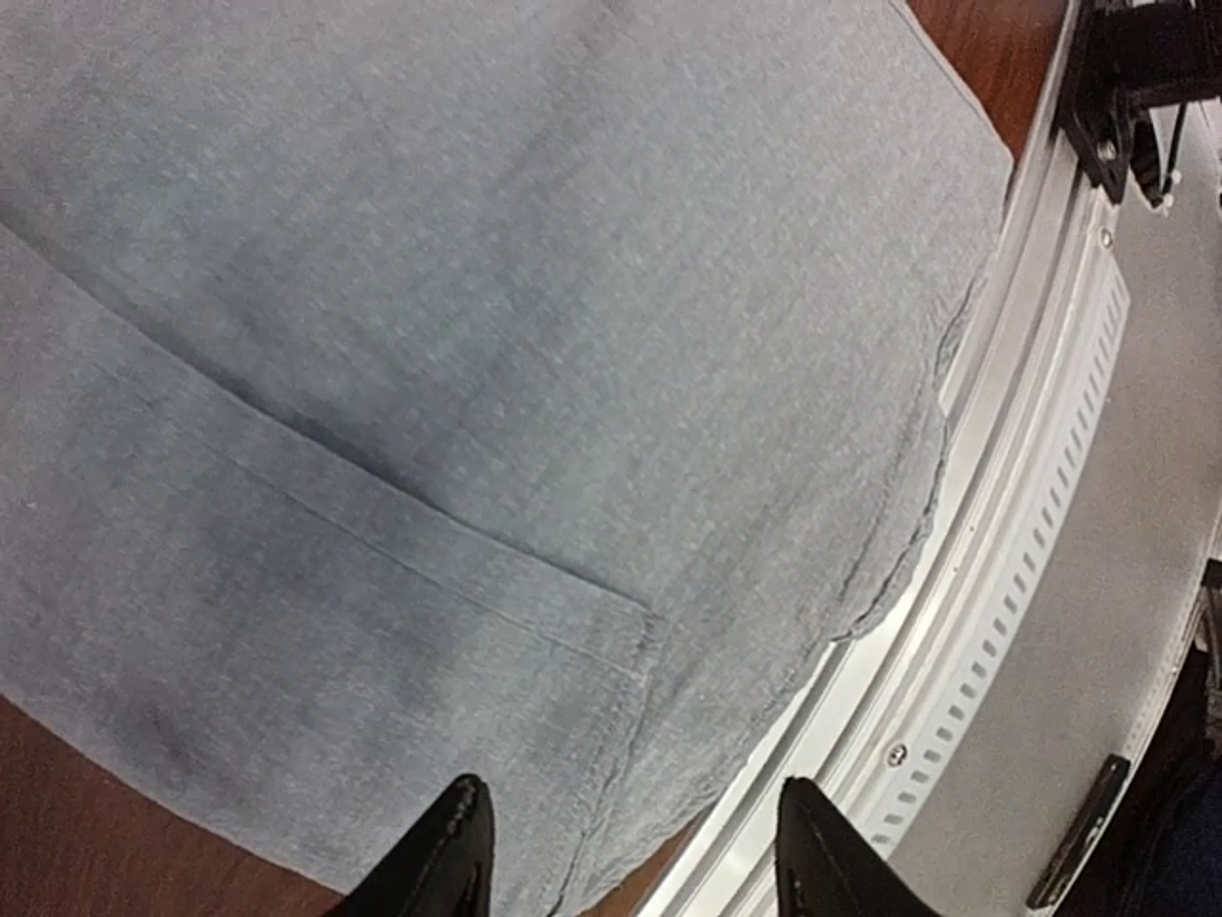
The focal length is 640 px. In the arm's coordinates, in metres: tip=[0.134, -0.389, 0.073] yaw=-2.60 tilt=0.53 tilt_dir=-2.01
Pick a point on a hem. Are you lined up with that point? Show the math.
Hem: pixel (883, 597)
Going straight down, the gripper lands at: (520, 664)
Gap right in the picture ≈ 0.108 m
Gap up in the picture ≈ 0.005 m
Picture right, in the arm's axes = (cos(yaw), sin(yaw)) = (cos(-2.60), sin(-2.60)) = (-0.857, -0.516)
Picture up, in the arm's axes = (-sin(yaw), cos(yaw)) = (0.516, -0.857)
Move = gap right × picture right + gap up × picture up = 0.108 × (-0.857, -0.516) + 0.005 × (0.516, -0.857) = (-0.090, -0.060) m
Target = tip + move = (0.134, -0.389) + (-0.090, -0.060) = (0.044, -0.449) m
Length of the move = √((-0.090)² + (-0.060)²) = 0.108 m
Lined up (within 0.02 m)? 0.108 ≥ 0.02, so no
